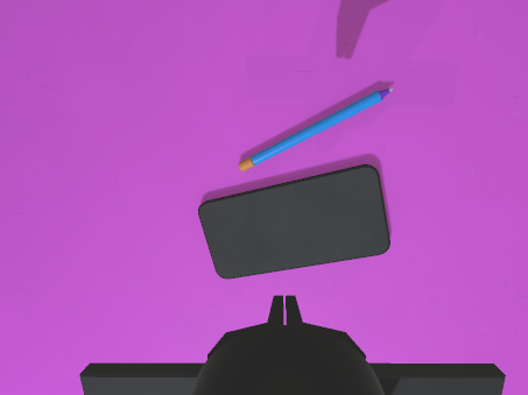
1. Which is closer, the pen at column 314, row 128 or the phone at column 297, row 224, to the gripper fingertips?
the phone
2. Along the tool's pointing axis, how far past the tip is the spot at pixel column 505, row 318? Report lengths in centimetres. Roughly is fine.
~10 cm
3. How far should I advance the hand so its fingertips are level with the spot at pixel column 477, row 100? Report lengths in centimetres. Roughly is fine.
~10 cm
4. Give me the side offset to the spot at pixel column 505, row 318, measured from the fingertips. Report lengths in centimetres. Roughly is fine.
right: 18 cm
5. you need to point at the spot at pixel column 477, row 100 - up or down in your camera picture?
up
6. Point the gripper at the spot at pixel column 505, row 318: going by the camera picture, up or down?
down
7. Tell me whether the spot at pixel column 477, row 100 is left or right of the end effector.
right
